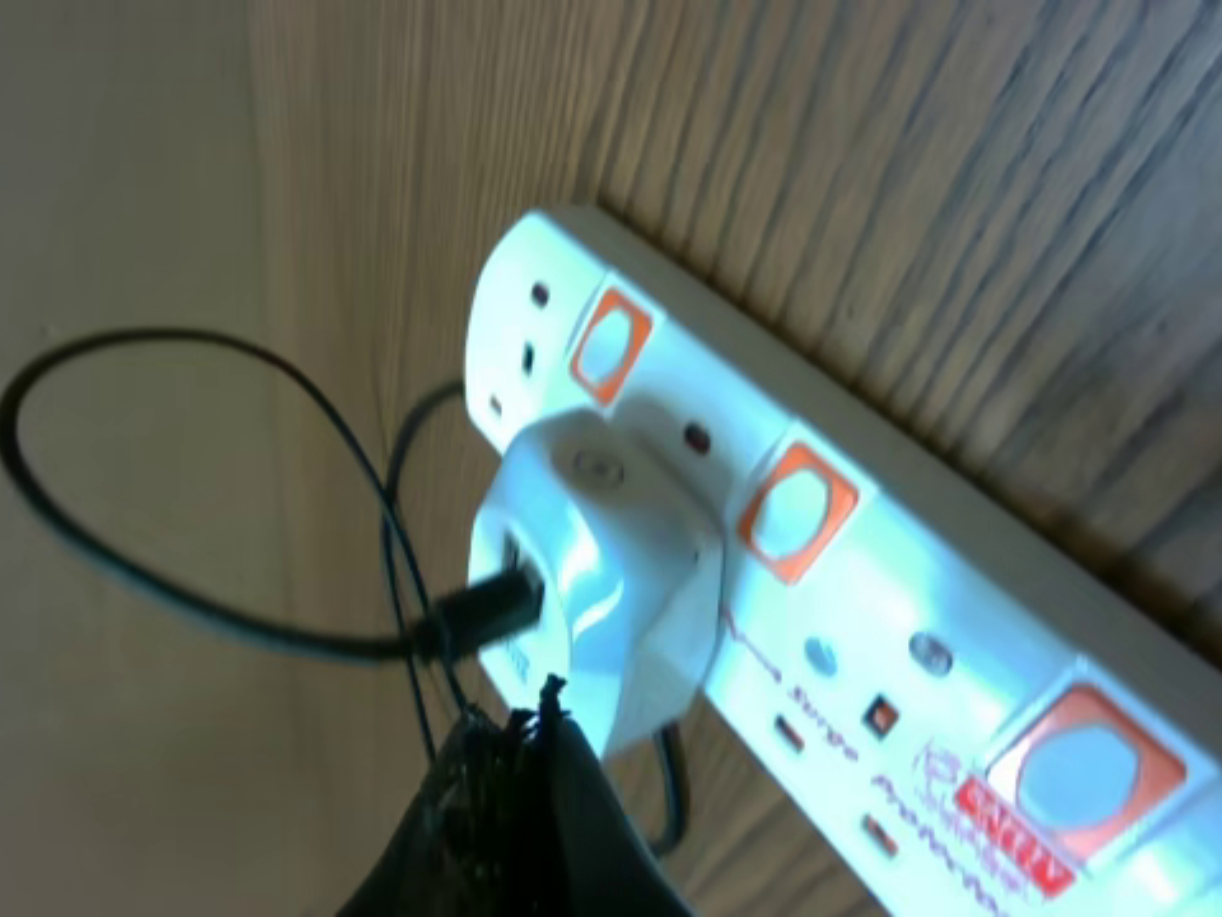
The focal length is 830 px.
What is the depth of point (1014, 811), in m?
0.12
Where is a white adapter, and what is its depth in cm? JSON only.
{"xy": [589, 518], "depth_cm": 14.1}
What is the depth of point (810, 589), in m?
0.14
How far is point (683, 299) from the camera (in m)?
0.17
